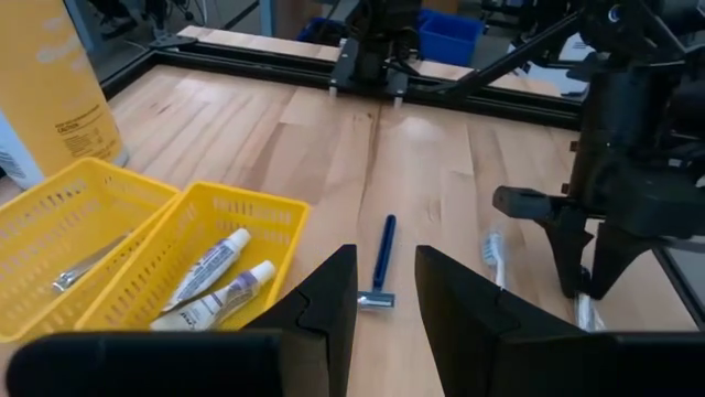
> left or right to line up w/ the yellow bin at [96, 204]?
Left
> How far is the yellow bin at [96, 204] beyond where the jaws currently end, along the gripper axis? No need to be exact.
9 inches
